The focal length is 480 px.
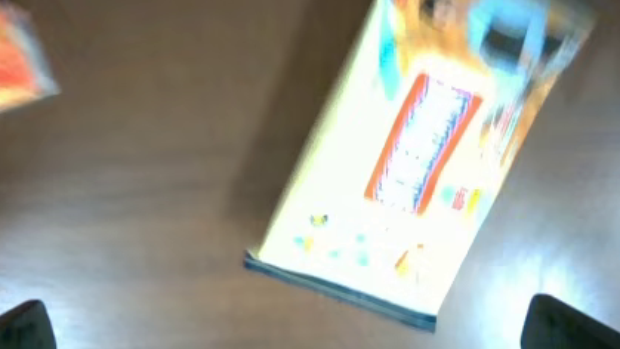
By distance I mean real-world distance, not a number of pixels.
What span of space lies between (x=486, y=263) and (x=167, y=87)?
24.4 centimetres

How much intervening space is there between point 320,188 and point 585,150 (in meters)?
0.177

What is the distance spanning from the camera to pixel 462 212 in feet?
0.986

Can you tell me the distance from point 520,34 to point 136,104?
0.742 feet

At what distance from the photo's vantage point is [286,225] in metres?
0.299

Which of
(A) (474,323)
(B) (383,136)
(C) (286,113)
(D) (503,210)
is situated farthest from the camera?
(A) (474,323)

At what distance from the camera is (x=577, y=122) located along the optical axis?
310 mm

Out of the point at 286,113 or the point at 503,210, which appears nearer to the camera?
the point at 286,113

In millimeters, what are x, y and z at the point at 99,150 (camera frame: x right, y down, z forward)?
(-135, -16, 303)

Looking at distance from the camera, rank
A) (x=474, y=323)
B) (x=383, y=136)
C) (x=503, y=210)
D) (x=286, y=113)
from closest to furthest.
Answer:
(x=383, y=136) < (x=286, y=113) < (x=503, y=210) < (x=474, y=323)

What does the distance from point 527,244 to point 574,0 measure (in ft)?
0.524

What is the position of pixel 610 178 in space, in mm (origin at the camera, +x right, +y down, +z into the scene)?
(198, 2, 323)

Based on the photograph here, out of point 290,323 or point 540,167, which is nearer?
point 540,167

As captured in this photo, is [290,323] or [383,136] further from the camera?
[290,323]

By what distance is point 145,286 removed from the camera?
334mm

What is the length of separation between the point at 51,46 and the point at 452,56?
0.236 meters

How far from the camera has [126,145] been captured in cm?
30.3

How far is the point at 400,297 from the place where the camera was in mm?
324

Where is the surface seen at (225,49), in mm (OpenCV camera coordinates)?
(-51, -76, 287)

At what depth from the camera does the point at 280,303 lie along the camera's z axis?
1.124ft

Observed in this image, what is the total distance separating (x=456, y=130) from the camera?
0.281 meters

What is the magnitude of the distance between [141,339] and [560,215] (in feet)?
1.001

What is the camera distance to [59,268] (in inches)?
12.87
